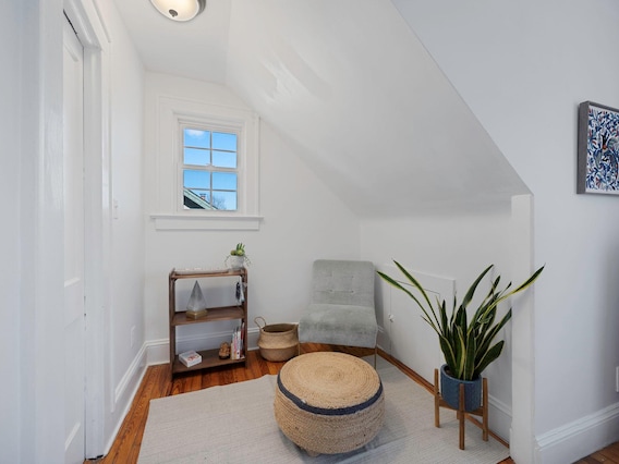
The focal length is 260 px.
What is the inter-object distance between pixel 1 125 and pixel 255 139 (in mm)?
1908

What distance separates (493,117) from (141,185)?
7.60ft

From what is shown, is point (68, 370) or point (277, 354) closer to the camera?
point (68, 370)

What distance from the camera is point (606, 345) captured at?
4.39 feet

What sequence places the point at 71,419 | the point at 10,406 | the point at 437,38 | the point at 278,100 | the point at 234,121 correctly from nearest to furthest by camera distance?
the point at 10,406 < the point at 437,38 < the point at 71,419 < the point at 278,100 < the point at 234,121

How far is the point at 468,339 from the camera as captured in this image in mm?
1274

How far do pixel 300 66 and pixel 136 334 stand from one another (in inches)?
84.0

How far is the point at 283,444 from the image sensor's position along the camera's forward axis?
1340mm

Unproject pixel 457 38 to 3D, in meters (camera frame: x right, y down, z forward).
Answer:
(0.59, -0.77, 1.01)

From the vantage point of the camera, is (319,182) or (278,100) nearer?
(278,100)

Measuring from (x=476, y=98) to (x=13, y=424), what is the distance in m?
1.81

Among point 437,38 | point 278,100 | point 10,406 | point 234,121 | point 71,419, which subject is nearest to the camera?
point 10,406

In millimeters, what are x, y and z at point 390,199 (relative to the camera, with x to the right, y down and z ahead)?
(658, -259, 2054)

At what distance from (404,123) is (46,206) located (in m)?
1.45

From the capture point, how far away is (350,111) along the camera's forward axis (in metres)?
1.53

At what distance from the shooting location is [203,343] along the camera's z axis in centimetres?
227

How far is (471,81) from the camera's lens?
105cm

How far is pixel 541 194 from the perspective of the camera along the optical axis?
1.17 meters

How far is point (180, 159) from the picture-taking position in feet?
7.64

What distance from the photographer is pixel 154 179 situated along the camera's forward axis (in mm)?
2182

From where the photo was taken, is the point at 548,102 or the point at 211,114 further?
the point at 211,114

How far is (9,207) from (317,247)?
7.11ft

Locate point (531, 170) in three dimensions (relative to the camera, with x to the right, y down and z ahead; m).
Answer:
(1.02, -0.28, 1.15)
